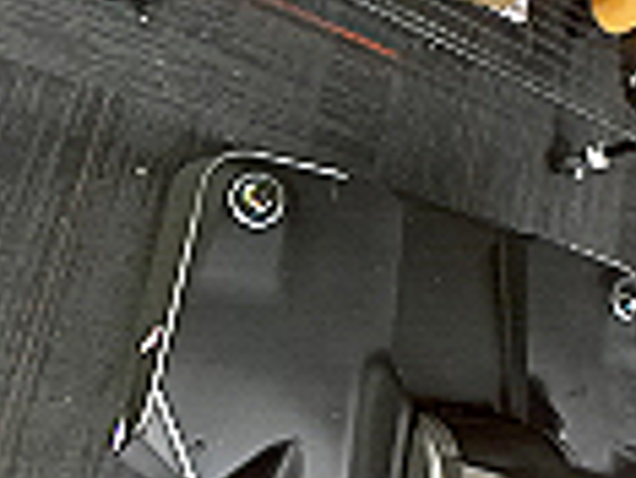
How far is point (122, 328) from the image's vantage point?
2.296ft

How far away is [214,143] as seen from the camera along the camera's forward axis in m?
0.77

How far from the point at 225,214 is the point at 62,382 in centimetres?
37.4

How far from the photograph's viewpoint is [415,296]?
1.894 feet

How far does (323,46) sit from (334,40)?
0.03 meters

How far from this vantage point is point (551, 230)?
99.6 cm

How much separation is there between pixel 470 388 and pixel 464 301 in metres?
0.11

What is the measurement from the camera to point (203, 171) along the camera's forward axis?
1.666 feet

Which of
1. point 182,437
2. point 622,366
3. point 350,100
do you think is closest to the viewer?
point 182,437

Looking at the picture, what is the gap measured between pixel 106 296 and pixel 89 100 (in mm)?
276

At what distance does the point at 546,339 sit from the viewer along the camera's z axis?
1.945 ft

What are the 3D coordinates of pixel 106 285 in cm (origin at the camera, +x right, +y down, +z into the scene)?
(-29.0, 6.4, 69.9)

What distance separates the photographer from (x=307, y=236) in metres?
0.51

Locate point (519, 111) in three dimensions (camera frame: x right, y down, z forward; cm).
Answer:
(42.7, -27.1, 100.5)

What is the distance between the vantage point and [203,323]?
1.487ft

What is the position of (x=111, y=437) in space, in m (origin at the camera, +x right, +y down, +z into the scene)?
(-0.278, 0.270, 0.680)

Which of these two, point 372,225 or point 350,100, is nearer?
point 372,225

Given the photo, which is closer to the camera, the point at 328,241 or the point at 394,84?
the point at 328,241

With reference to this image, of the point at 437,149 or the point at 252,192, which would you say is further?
the point at 437,149

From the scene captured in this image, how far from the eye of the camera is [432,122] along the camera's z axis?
3.025 feet

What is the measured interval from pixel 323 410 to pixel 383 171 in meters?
0.51

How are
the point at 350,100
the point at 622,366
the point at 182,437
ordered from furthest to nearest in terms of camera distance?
the point at 350,100 > the point at 622,366 > the point at 182,437

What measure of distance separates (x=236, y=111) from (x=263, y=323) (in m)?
0.43
